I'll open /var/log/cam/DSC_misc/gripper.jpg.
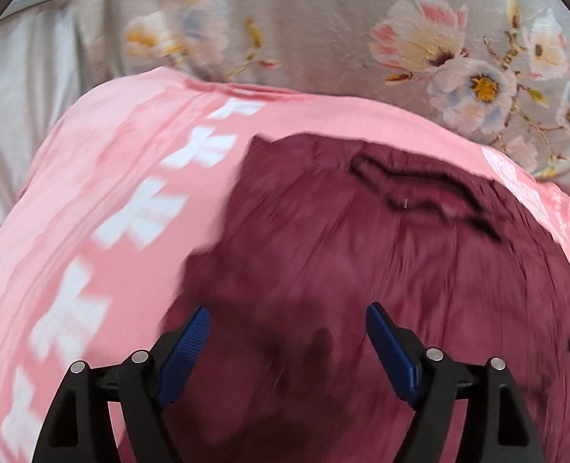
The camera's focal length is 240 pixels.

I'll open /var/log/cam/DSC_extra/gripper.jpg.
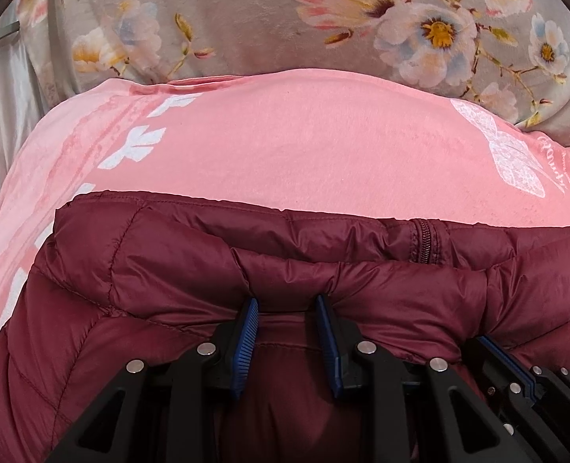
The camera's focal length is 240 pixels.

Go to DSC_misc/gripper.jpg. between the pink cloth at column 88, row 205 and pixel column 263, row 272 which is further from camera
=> pink cloth at column 88, row 205
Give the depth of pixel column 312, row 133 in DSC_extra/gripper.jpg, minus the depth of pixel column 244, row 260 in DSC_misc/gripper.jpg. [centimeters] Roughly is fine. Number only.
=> 8
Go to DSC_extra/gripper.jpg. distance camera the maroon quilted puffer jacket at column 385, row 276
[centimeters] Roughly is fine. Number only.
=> 11
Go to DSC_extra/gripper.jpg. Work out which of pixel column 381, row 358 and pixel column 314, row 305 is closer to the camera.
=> pixel column 381, row 358
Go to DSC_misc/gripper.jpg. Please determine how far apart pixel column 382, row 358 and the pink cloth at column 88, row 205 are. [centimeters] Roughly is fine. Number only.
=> 37
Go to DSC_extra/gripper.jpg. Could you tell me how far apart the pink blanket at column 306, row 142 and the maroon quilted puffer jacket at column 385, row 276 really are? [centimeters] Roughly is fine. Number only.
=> 19
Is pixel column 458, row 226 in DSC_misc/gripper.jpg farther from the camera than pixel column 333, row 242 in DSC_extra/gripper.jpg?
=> Yes.
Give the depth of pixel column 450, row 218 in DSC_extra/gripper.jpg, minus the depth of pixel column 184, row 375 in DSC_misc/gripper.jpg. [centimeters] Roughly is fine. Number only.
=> 11
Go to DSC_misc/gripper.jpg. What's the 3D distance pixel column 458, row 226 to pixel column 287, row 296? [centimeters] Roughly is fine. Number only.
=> 22
